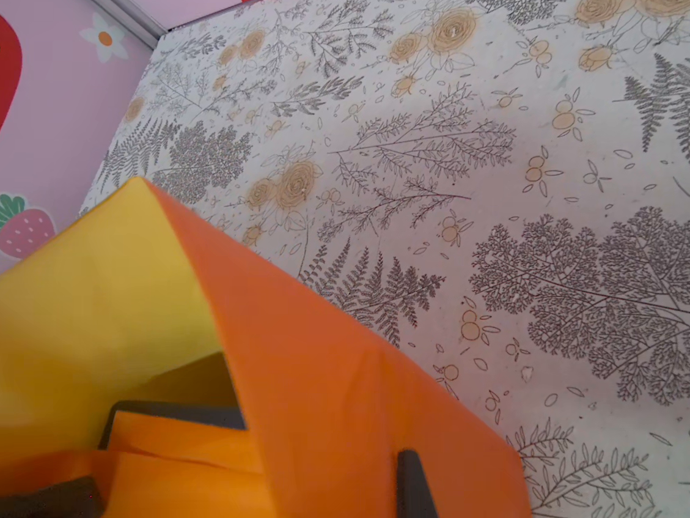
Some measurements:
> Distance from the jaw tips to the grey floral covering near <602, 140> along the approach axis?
0.179 meters.
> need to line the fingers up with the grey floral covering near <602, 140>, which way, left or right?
Right.
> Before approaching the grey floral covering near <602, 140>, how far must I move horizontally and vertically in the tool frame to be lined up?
Right 0.118 meters / up 0.031 meters.
